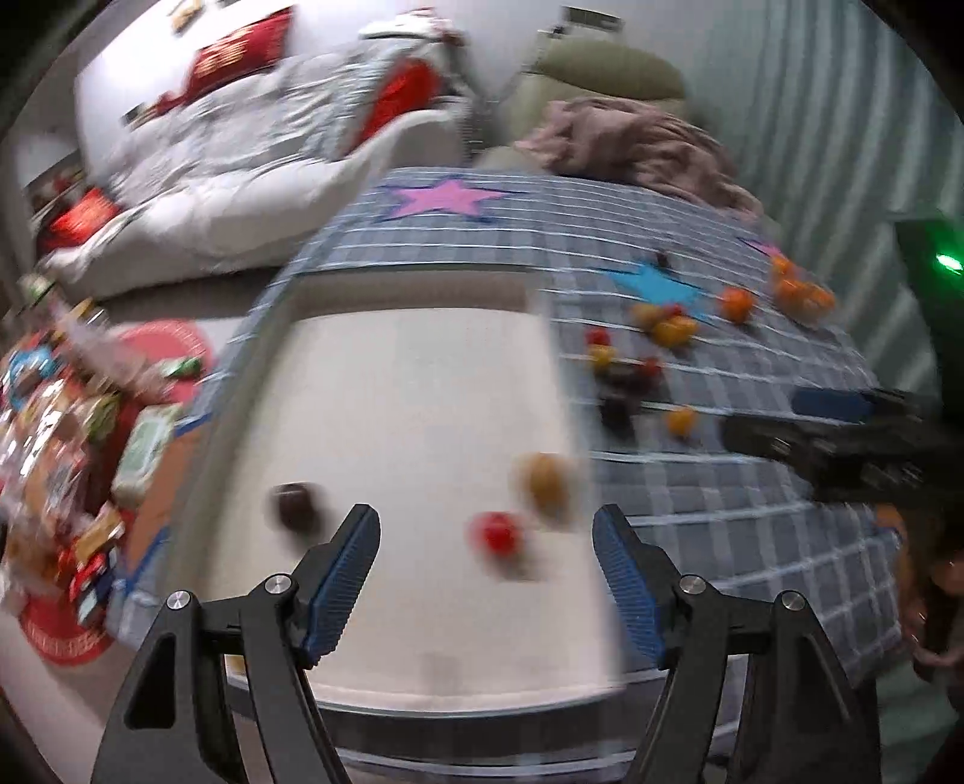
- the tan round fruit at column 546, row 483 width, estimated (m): 0.022
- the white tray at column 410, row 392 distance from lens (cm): 23.3
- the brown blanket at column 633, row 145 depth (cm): 77.9
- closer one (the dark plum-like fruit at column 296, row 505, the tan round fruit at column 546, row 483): dark plum-like fruit
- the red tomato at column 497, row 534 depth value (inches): 6.3
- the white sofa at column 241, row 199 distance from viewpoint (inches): 34.5
